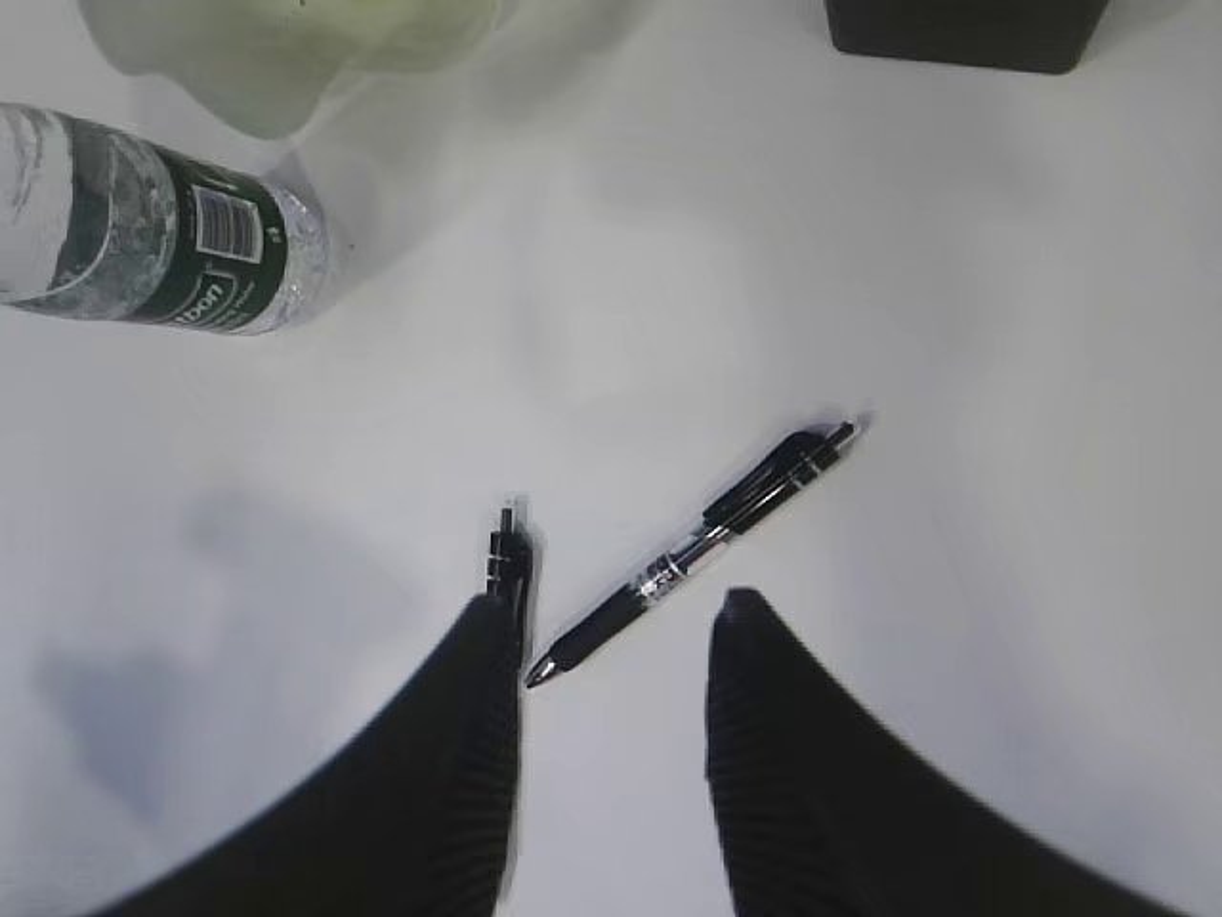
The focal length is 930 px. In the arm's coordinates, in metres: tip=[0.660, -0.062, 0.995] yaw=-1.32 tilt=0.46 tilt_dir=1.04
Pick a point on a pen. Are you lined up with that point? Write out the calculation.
Pen: pixel (808, 453)
Going straight down, the gripper lands at: (794, 438)
Error right in the picture ≈ 0.005 m
Error up in the picture ≈ -0.004 m
Picture right, in the arm's axes = (cos(yaw), sin(yaw)) = (cos(-1.32), sin(-1.32)) = (0.248, -0.969)
Picture up, in the arm's axes = (-sin(yaw), cos(yaw)) = (0.969, 0.248)
Move = error right * picture right + error up * picture up = 0.005 * (0.248, -0.969) + (-0.004) * (0.969, 0.248) = (-0.003, -0.006) m
New position = tip + move = (0.660, -0.062) + (-0.003, -0.006) = (0.657, -0.068) m
Distance to move = sqrt((-0.003)^2 + (-0.006)^2) = 0.007 m
Lined up (within 0.02 m)? 0.007 < 0.02, so yes
